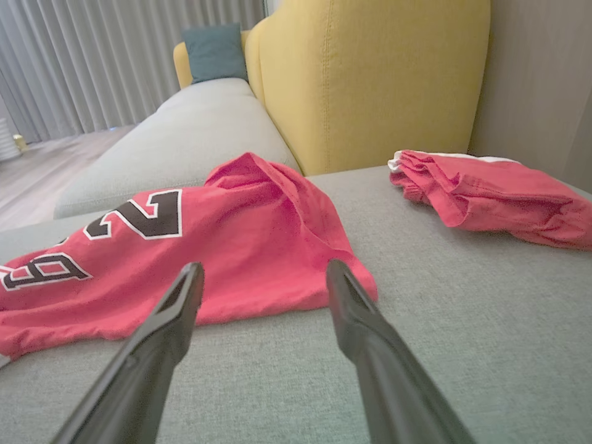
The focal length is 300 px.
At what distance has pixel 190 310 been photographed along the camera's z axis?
0.286 feet

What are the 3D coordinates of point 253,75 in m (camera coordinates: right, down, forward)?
(-0.264, -0.883, 1.884)

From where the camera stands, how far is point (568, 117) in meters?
0.477

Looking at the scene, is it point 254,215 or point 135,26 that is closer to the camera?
point 254,215

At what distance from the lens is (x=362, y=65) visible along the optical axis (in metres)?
0.530

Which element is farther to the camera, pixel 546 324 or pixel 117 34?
pixel 117 34

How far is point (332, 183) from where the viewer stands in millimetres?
436

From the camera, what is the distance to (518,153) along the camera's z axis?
1.840 feet

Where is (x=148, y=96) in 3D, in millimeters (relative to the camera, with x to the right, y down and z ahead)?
(-1695, -1445, 3414)

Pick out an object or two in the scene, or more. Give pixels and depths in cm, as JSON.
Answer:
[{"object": "curtains", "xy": [111, 56], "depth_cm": 315.9}]

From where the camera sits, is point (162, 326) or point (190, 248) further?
point (190, 248)

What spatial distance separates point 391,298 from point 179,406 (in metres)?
0.163

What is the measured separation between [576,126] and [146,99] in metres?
3.851

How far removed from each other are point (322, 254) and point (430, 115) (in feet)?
1.512

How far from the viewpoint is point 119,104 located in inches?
133.05

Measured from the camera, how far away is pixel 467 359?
18.9cm

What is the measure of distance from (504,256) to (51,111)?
173.48 inches

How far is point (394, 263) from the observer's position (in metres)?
0.266
